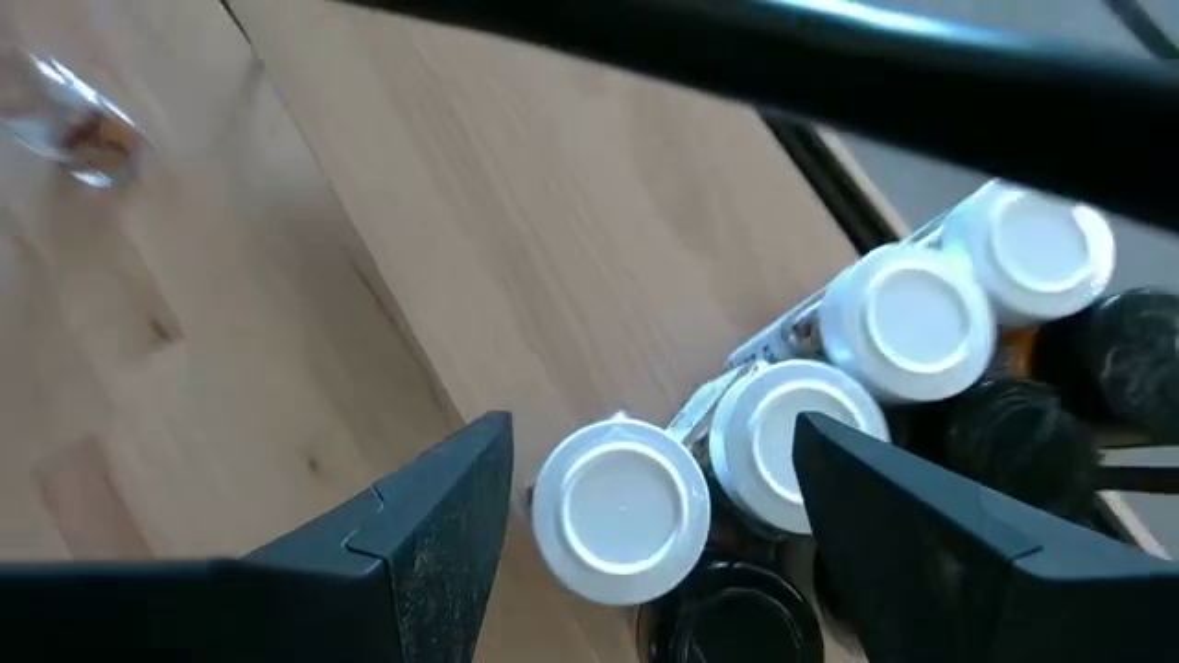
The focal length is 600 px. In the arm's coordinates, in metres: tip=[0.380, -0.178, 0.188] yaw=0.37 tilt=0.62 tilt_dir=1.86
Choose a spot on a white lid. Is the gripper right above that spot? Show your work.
White lid: at (619, 494)
Going straight down, the gripper lands at: (633, 450)
Error right in the image ≈ -0.004 m
Error up in the image ≈ -0.010 m
Image right, in the arm's axes = (cos(yaw), sin(yaw)) = (cos(0.37), sin(0.37)) = (0.932, 0.362)
Image up, in the arm's axes = (-sin(yaw), cos(yaw)) = (-0.362, 0.932)
Move = error right · image right + error up · image up = -0.004 · (0.932, 0.362) + (-0.010) · (-0.362, 0.932) = (0.000, -0.011) m
Goal = tip + move = (0.380, -0.178) + (0.000, -0.011) = (0.380, -0.189) m
Distance to move = √(0.000² + (-0.011)²) = 0.011 m
Lined up (within 0.02 m)? 0.011 < 0.02, so yes
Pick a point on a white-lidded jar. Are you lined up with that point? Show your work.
White-lidded jar: at (907, 319)
Going straight down, the gripper lands at: (633, 450)
Error right in the image ≈ 0.076 m
Error up in the image ≈ 0.035 m
Image right, in the arm's axes = (cos(yaw), sin(yaw)) = (cos(0.37), sin(0.37)) = (0.932, 0.362)
Image up, in the arm's axes = (-sin(yaw), cos(yaw)) = (-0.362, 0.932)
Move = error right · image right + error up · image up = 0.076 · (0.932, 0.362) + 0.035 · (-0.362, 0.932) = (0.058, 0.060) m
Goal = tip + move = (0.380, -0.178) + (0.058, 0.060) = (0.438, -0.118) m
Distance to move = √(0.058² + 0.060²) = 0.083 m
Lined up (within 0.02 m)? 0.083 ≥ 0.02, so no
